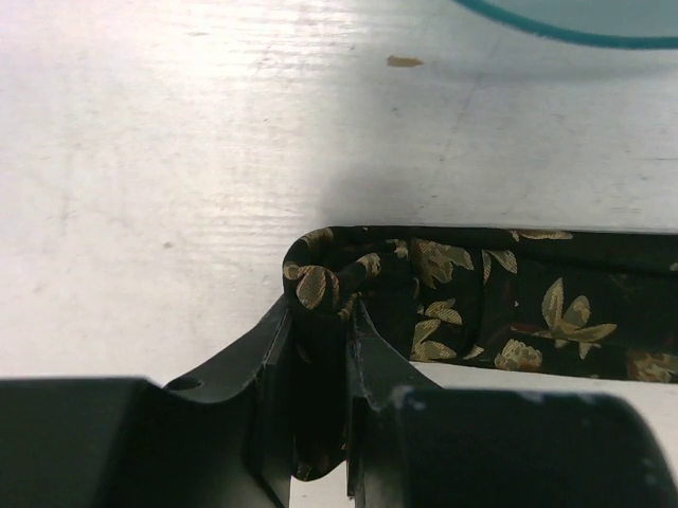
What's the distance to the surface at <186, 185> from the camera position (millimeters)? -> 174 millimeters
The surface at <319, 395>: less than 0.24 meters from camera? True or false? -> True
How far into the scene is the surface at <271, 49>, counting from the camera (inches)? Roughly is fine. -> 6 inches
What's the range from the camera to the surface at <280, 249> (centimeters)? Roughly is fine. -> 18 centimeters
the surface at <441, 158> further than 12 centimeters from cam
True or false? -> True
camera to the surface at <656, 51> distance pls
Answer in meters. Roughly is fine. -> 0.14 meters
